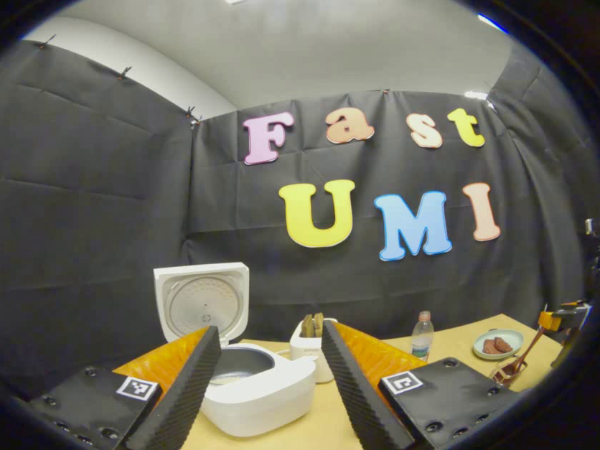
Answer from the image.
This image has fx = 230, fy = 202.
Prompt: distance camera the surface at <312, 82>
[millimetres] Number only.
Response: 2490

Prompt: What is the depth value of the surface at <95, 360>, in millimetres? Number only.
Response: 474

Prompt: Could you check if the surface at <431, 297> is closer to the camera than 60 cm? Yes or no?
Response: no

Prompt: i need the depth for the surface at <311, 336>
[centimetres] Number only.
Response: 61.0

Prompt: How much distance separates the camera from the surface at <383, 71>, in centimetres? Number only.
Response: 203.1

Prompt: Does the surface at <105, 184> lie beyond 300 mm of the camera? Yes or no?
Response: yes

